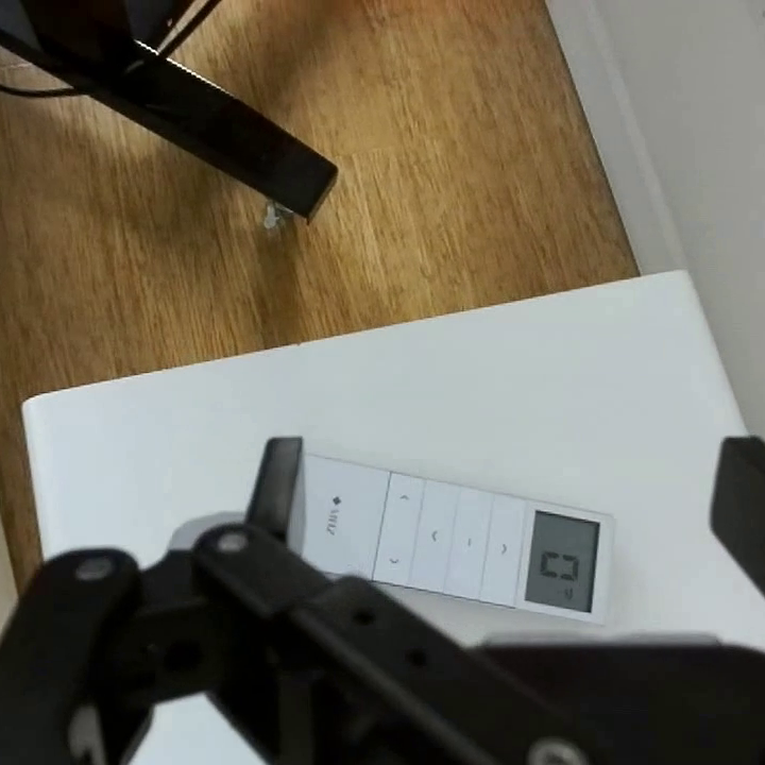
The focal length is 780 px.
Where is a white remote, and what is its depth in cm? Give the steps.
Pixel: (466, 541)
Endpoints: (443, 594), (465, 487)
Apparent size = √((465 − 443)² + (594 − 487)²) = 109 px
Actual size ≈ 4.4 cm
Depth = focal length × actual size ÷ apparent size = 780 × 4.4 ÷ 109 = 31.5 cm
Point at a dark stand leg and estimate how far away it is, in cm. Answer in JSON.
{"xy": [231, 138], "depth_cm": 87.7}
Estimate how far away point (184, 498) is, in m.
0.312
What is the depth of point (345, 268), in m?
1.008
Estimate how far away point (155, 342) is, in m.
0.963
